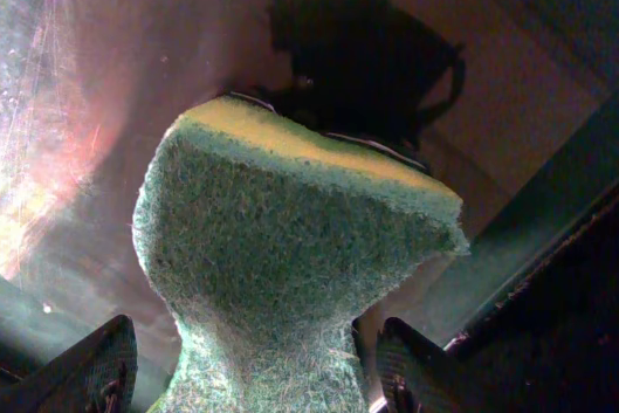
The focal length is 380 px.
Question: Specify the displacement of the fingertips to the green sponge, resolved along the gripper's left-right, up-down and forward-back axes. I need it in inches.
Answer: right: 0.3; up: 1.4; back: 0.3

